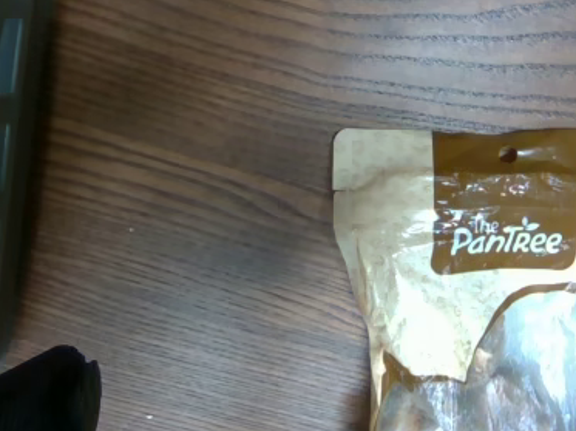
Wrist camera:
Q1. In terms of horizontal position, is the tan label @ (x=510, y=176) to the right of the gripper?
A1. Yes.

Q2. Name the horizontal side of the packet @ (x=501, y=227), as seen in the picture, where the gripper is.
A2. Left.

Q3. Does a 0.3 m forward stroke of the gripper carry the fingertips past the tan label?
A3. Yes.

